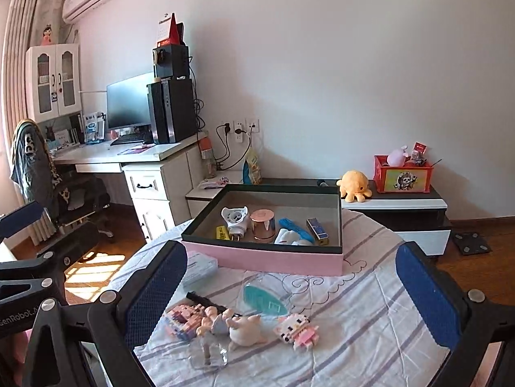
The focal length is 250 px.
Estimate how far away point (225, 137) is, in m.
1.59
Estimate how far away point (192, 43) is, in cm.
143.3
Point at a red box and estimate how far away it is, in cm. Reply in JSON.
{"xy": [408, 179], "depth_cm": 130.0}
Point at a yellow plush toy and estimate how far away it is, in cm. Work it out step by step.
Pixel: (354, 185)
Edges: (348, 171), (359, 201)
Apparent size = sqrt((359 - 348)^2 + (201 - 171)^2) = 32 px
True size: about 16.9 cm
Depth = focal length * true size / apparent size = 250 * 16.9 / 32 = 132.0 cm
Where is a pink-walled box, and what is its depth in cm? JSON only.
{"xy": [295, 203], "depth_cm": 59.7}
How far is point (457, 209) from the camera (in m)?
1.52
